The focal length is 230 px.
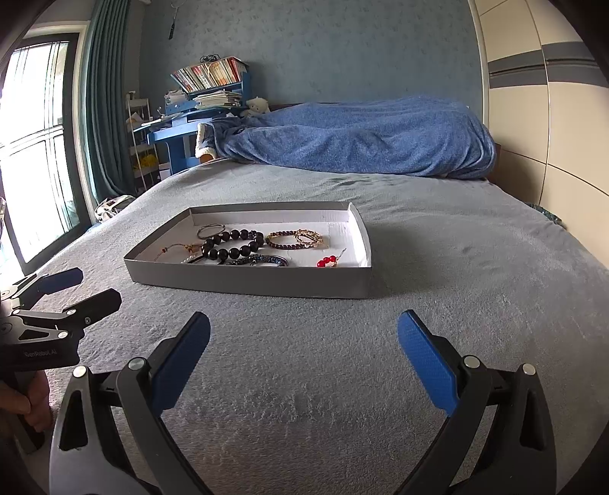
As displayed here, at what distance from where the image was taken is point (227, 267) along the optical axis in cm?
21.6

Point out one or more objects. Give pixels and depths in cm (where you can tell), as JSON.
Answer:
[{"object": "wide bed", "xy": [437, 267], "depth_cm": 26.3}, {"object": "blue desk", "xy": [179, 141]}, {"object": "rumpled blue blanket", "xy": [362, 141], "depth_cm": 87.5}, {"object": "tall window", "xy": [34, 133]}, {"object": "blue-grey wall", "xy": [323, 49], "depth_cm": 128.2}]

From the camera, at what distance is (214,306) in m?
0.218

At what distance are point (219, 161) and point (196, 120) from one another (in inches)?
27.40

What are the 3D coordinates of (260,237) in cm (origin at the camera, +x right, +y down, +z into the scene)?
(-5.7, -1.7, 32.3)

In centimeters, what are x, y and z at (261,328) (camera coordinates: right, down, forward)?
(-3.5, 6.8, 19.3)

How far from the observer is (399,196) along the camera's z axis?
53.0cm

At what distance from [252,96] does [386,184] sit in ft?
4.883

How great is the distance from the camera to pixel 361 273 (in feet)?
0.677

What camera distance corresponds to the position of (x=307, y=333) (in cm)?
18.8

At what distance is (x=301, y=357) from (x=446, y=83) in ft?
6.780

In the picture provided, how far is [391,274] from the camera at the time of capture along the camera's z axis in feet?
0.845

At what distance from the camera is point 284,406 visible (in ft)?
0.423

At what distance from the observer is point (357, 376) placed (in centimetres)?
14.8

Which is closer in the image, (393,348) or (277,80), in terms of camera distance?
(393,348)

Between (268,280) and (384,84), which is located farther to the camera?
(384,84)

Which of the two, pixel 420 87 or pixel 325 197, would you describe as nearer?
pixel 325 197

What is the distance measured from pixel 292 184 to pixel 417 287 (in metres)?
0.478
